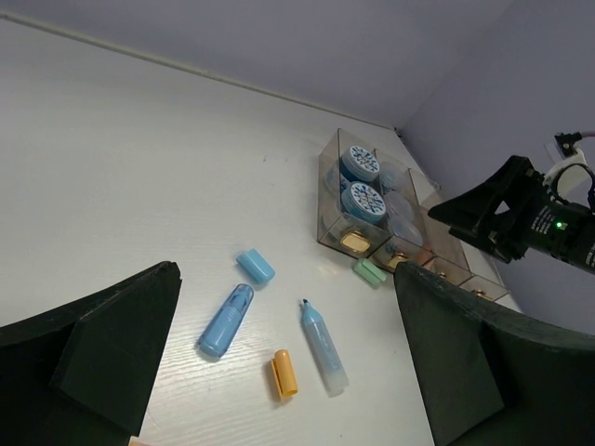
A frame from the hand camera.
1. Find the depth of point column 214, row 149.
Roughly 0.518 m.
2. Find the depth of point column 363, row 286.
Roughly 0.497 m.
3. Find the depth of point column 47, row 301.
Roughly 0.288 m.
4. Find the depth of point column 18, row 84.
Roughly 0.410 m.
